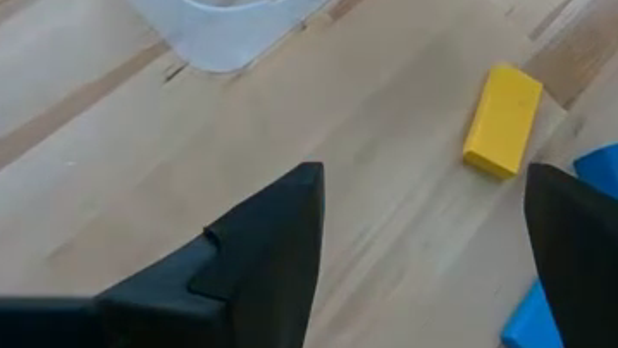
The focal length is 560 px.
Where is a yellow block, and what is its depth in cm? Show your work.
Pixel: (501, 126)
Endpoints: (477, 112), (531, 130)
Apparent size = √((531 - 477)² + (130 - 112)²) = 57 px
Physical size ≈ 3.2 cm
Depth = focal length × physical size / apparent size = 560 × 3.2 / 57 = 31.4 cm
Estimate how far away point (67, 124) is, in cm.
25.7
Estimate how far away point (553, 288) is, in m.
0.09
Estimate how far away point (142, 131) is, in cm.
26.5
